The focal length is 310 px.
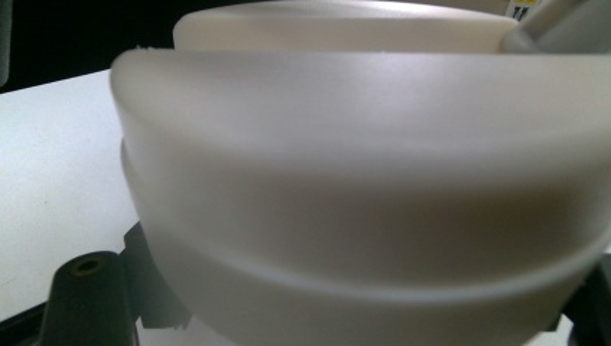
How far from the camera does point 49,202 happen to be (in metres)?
0.188

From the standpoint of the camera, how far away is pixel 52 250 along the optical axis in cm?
16.0

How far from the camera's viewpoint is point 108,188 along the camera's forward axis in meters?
0.201

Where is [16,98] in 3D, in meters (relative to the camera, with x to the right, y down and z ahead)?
(-0.284, -0.073, 0.307)

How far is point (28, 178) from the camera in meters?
0.207

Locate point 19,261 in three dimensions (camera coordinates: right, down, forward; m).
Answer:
(-0.141, 0.044, 0.154)

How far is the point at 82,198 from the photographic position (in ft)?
0.632

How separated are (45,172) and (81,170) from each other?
0.023 meters

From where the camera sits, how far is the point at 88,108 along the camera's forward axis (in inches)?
11.59

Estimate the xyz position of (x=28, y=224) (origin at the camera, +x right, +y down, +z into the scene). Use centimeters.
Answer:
(-15.5, 2.9, 17.4)

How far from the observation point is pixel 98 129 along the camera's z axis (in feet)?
0.867

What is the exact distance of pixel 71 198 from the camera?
192 mm

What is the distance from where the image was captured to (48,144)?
24.1cm
